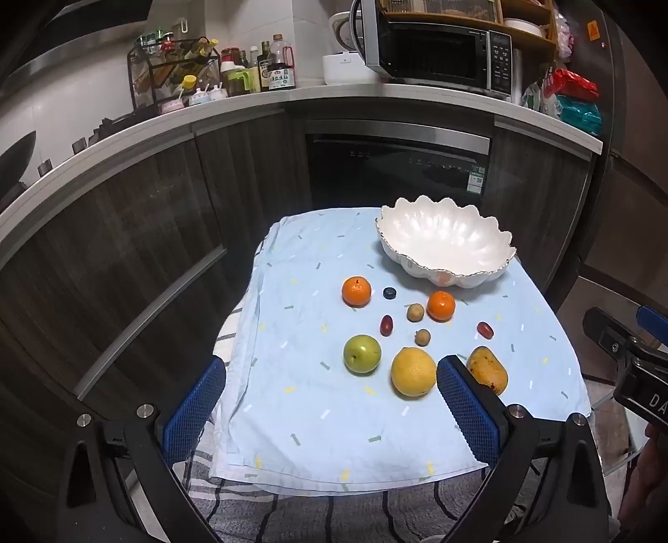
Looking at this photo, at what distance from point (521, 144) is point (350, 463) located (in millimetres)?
778

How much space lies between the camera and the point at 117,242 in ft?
1.25

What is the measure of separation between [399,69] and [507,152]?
0.48 metres

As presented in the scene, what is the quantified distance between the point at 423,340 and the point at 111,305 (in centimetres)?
60.1

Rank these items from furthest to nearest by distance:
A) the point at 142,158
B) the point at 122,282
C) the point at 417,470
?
1. the point at 122,282
2. the point at 142,158
3. the point at 417,470

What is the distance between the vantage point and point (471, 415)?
71mm

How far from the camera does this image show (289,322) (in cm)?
38.6

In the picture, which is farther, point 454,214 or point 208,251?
point 208,251

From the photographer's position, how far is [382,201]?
80.5 centimetres

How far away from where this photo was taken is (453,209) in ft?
1.75

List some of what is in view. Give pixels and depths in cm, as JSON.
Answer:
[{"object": "empty white scalloped bowl", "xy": [446, 244], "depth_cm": 51.4}, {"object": "yellow citrus", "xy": [413, 371], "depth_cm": 26.3}, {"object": "blueberry", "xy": [389, 293], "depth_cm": 41.3}, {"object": "small table", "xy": [334, 432], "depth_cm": 25.8}, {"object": "light blue cloth", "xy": [301, 401], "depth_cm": 28.9}, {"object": "mango", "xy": [487, 370], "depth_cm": 26.3}]

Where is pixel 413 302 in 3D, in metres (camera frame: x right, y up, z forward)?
(0.136, -0.030, 0.406)

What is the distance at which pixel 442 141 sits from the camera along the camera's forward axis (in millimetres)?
581

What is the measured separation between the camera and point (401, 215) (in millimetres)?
536

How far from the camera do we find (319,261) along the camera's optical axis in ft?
1.62

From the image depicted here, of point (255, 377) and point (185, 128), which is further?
point (185, 128)

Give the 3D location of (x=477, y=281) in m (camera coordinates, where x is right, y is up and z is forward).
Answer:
(0.234, 0.003, 0.363)

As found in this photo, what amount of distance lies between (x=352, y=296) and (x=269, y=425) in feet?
0.73
